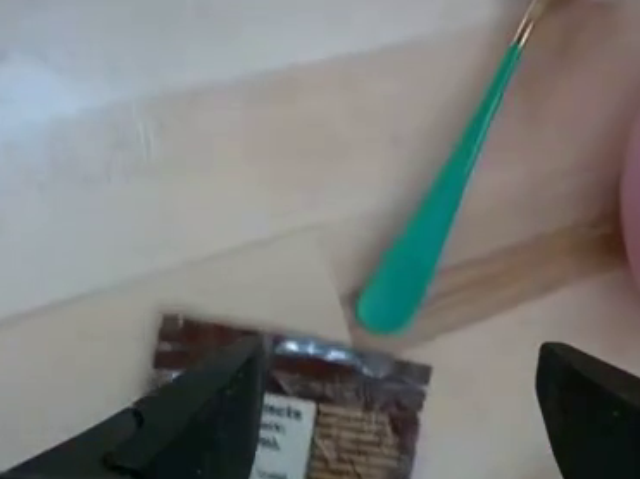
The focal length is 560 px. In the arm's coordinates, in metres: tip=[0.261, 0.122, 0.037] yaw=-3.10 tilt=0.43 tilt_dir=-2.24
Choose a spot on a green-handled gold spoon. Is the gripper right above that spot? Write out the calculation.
Green-handled gold spoon: at (395, 290)
Where the gripper would land: (334, 324)
Gap right in the picture ≈ 0.017 m
Gap up in the picture ≈ 0.010 m
Picture right, in the arm's axes = (cos(yaw), sin(yaw)) = (cos(-3.10), sin(-3.10)) = (-0.999, -0.042)
Picture up, in the arm's axes = (-sin(yaw), cos(yaw)) = (0.042, -0.999)
Move = gap right * picture right + gap up * picture up = 0.017 * (-0.999, -0.042) + 0.010 * (0.042, -0.999) = (-0.017, -0.011) m
Target = tip + move = (0.261, 0.122) + (-0.017, -0.011) = (0.244, 0.111) m
Distance to move = sqrt((-0.017)^2 + (-0.011)^2) = 0.02025 m
Lined up (within 0.02 m)? 0.02025 >= 0.02, so no
